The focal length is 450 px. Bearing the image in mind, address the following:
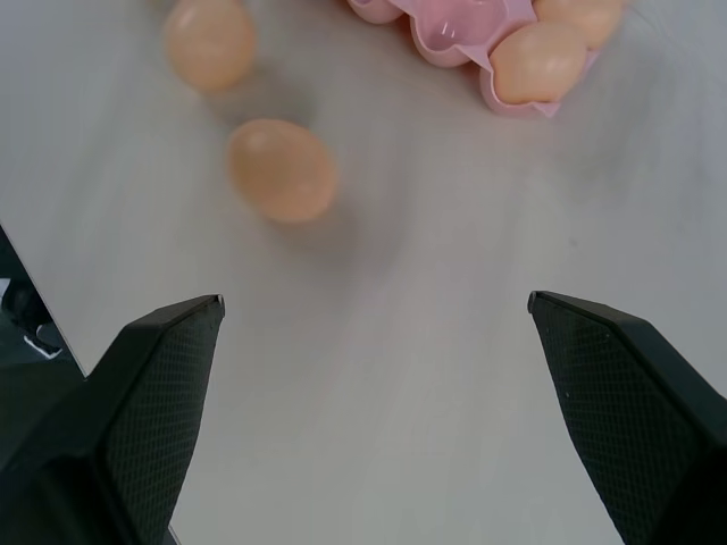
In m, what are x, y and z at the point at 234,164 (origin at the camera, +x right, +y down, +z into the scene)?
(-0.051, -0.044, 0.184)

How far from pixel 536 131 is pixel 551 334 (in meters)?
0.189

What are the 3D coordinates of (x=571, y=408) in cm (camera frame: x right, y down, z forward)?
(4.1, 2.6, 8.5)

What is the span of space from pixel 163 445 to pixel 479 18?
237 mm

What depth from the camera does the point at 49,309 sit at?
7.44 inches

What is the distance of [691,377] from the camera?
0.063 m

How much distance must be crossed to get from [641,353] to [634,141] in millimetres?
240

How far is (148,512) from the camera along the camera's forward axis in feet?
0.209

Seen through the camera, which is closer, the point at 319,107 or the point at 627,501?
the point at 627,501

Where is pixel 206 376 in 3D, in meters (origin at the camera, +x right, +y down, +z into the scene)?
(-0.031, 0.022, 0.092)

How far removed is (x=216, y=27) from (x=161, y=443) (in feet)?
0.621

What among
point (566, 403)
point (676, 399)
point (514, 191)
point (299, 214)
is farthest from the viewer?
point (514, 191)

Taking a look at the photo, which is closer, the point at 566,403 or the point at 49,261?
the point at 566,403

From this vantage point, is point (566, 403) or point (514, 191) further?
point (514, 191)

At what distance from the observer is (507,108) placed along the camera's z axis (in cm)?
22.9

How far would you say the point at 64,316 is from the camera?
0.186 meters

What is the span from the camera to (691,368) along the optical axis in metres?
0.065

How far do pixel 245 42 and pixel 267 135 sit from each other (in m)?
0.056

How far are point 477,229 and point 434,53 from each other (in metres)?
0.092

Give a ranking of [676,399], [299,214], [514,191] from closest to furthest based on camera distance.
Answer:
[676,399] → [299,214] → [514,191]

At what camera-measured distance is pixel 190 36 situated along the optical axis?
0.196 meters

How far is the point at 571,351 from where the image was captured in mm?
85

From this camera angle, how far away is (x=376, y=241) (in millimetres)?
209
